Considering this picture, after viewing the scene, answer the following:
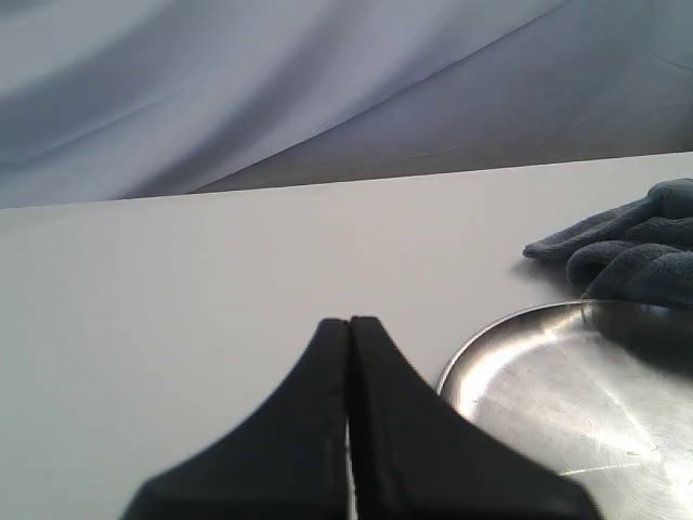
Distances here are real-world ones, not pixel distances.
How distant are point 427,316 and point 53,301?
35.3 centimetres

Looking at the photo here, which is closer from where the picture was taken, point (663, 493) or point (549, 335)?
point (663, 493)

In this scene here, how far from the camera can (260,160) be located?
3.615 ft

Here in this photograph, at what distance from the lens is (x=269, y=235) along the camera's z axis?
23.08 inches

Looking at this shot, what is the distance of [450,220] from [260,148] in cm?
60.9

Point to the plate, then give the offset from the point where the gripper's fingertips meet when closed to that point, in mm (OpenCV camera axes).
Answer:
(563, 401), offset (137, 73, 220)

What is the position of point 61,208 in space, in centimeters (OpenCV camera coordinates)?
(-37.3, -3.6, 70.8)

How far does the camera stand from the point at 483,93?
3.514 ft

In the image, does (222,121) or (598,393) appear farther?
(222,121)

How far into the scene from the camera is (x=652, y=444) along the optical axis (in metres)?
0.309

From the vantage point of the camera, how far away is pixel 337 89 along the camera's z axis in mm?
1039

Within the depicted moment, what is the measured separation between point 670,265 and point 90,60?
983mm

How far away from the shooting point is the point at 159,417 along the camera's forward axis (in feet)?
1.207

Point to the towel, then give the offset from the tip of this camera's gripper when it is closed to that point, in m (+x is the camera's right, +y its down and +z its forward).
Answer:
[640, 255], offset (0.209, -0.018, 0.264)

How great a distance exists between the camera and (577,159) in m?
1.132

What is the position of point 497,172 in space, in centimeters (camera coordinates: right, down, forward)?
(19.3, -8.0, 67.5)

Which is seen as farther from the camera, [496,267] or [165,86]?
[165,86]

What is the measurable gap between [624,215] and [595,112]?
29.34 inches

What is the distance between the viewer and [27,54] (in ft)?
3.198
